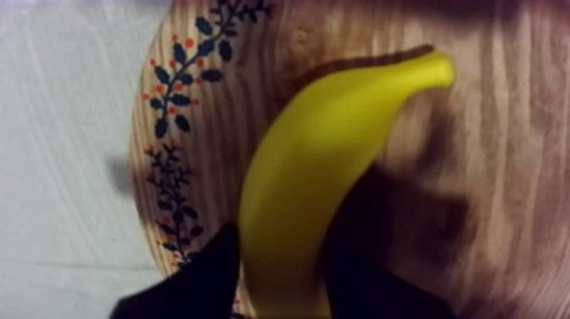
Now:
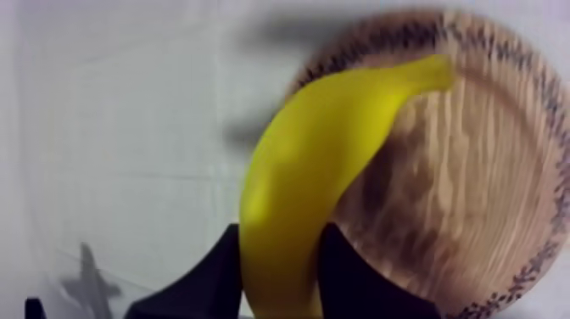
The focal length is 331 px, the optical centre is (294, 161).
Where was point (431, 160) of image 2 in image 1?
[471, 194]
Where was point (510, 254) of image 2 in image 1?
out of view
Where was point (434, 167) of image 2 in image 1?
[479, 205]
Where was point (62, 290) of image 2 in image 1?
out of view
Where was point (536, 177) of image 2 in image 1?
out of view
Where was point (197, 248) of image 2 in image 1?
out of view
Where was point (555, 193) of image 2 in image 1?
out of view
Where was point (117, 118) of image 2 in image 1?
out of view
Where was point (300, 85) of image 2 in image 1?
[150, 105]
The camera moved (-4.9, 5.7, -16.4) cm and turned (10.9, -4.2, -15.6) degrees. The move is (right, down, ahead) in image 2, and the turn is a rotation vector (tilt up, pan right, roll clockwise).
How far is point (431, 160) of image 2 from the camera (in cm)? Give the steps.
Match in image 1: (471, 194)
Lens distortion: too large to triangulate
Depth ≈ 27.4 cm
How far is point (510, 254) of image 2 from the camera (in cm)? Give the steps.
Match in image 1: out of view, so can't triangulate
Depth ≈ 25.9 cm
